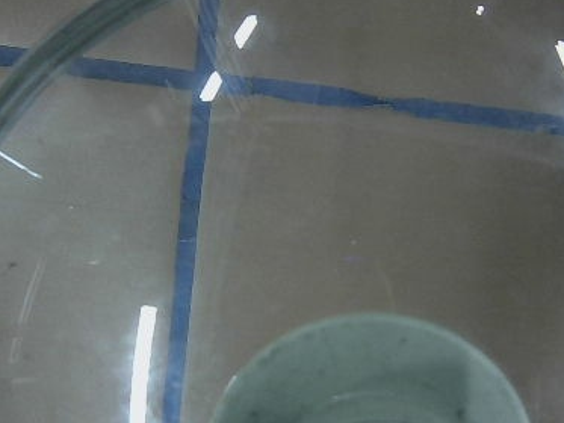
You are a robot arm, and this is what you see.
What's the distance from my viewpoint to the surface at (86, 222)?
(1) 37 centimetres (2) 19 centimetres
1
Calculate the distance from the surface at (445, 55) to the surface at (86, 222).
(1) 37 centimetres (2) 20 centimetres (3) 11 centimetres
2
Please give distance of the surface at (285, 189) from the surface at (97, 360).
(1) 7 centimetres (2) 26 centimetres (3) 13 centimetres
3
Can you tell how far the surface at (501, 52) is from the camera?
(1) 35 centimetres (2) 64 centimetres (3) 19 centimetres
1
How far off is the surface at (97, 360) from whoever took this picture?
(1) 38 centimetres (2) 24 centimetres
1
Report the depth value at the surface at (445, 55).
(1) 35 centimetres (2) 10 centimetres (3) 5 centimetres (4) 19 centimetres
1
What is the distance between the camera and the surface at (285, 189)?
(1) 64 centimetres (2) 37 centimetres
2
